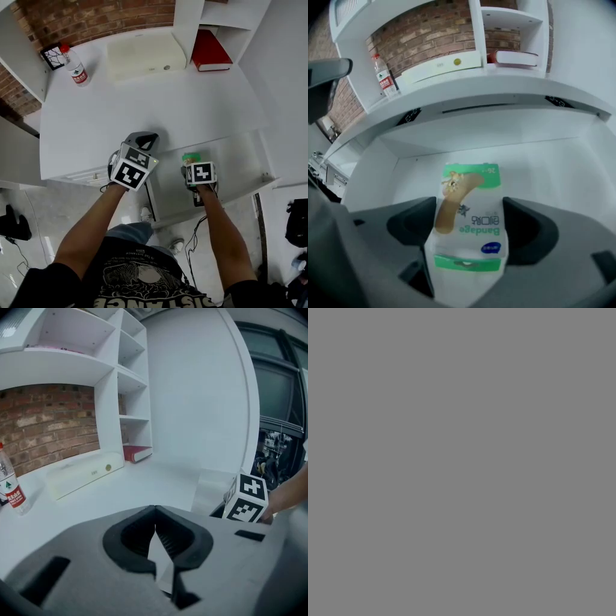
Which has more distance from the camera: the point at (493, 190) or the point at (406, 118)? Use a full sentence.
Between the point at (406, 118) and the point at (493, 190), the more distant from the lens is the point at (406, 118).

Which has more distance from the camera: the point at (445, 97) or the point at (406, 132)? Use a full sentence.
Between the point at (406, 132) and the point at (445, 97), the more distant from the lens is the point at (406, 132).

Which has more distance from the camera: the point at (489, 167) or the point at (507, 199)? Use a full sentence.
Between the point at (507, 199) and the point at (489, 167), the more distant from the lens is the point at (489, 167).

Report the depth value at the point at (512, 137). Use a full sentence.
The depth of the point at (512, 137) is 15.3cm.

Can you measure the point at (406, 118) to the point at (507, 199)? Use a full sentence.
The actual distance between the point at (406, 118) and the point at (507, 199) is close to 36.5cm.

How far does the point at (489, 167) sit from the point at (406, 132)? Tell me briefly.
Straight-line distance, the point at (406, 132) to the point at (489, 167): 14.8cm.

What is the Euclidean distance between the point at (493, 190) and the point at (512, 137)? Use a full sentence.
The distance of the point at (493, 190) from the point at (512, 137) is about 11.3cm.

